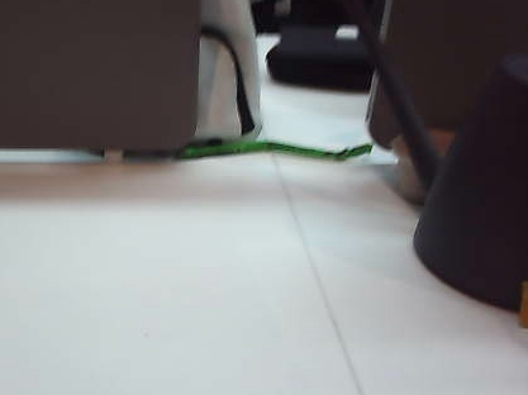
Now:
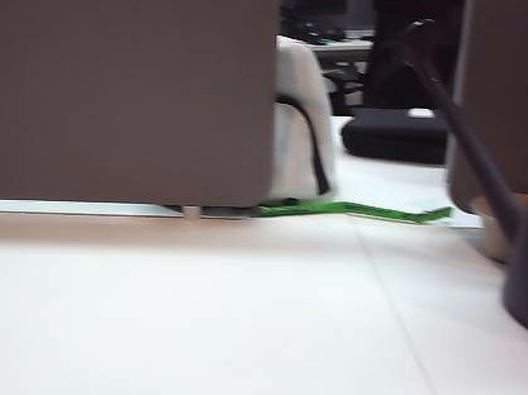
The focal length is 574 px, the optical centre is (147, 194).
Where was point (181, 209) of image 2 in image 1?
[104, 154]
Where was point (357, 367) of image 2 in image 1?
[275, 330]
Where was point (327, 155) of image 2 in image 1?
[252, 90]
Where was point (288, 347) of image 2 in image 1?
[208, 311]
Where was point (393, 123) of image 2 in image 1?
[319, 48]
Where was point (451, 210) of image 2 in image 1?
[370, 147]
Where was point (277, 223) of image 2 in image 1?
[202, 166]
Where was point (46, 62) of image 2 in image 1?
out of view
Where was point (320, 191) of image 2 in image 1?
[245, 130]
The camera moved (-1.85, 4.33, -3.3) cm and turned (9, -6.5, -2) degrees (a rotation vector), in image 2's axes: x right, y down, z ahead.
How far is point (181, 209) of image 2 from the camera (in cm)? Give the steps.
Match in image 1: (104, 154)
Lens distortion: small
With the camera's turn undone = (104, 154) rotated by (-9, 6.5, 2) degrees = (169, 244)
Disparity in y = 244 - 209 = 35 px
Pixels from centre = 244 - 194 = 50 px
Depth = (focal length × move down - pixels from centre × move ahead) / disparity = (574 × 4.33 - 50 × (-3.3)) / 35 = (2485.42 - (-165)) / 35 = 2650.42 / 35 = 75.7 cm
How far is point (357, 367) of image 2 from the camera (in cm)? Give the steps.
Match in image 1: (275, 330)
Lens distortion: small
With the camera's turn undone = (275, 330) rotated by (-9, 6.5, 2) degrees = (348, 442)
Disparity in y = 442 - 367 = 75 px
Pixels from centre = 442 - 194 = 248 px
Depth = (focal length × move down - pixels from centre × move ahead) / disparity = (574 × 4.33 - 248 × (-3.3)) / 75 = (2485.42 - (-818.4)) / 75 = 3303.82 / 75 = 44.1 cm
